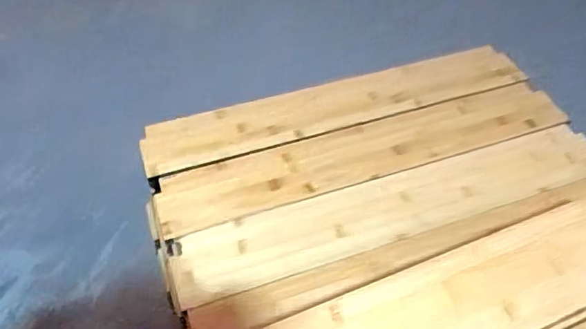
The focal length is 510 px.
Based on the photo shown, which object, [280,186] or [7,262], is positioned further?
[7,262]

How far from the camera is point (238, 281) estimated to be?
2.319 feet

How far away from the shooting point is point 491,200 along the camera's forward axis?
818 mm

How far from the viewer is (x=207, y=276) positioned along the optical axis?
709 mm

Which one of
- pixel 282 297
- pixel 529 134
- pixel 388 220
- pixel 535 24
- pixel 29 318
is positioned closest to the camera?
pixel 282 297

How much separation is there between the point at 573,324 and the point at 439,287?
5.61 inches

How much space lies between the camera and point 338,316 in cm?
52.8

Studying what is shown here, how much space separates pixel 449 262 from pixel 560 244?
0.459ft

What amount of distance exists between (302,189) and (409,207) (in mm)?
171

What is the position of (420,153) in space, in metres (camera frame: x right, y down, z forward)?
(0.218, -0.018, 0.867)

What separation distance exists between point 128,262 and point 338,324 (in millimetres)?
1232

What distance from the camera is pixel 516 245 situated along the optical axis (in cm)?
60.1

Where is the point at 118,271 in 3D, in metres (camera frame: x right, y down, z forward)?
(-0.544, 0.335, 1.581)

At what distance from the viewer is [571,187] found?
2.758ft

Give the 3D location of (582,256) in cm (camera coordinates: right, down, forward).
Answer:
(33.6, 10.7, 59.0)

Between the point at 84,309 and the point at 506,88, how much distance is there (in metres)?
1.287

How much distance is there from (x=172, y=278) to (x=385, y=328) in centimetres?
32.3

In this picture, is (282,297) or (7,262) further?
(7,262)

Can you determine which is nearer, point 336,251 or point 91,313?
point 336,251

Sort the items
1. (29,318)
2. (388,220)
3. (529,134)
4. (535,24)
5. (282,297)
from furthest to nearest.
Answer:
1. (29,318)
2. (535,24)
3. (529,134)
4. (388,220)
5. (282,297)

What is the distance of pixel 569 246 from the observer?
0.597 metres

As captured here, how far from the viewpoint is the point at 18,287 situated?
5.031ft

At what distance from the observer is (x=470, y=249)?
59.8cm
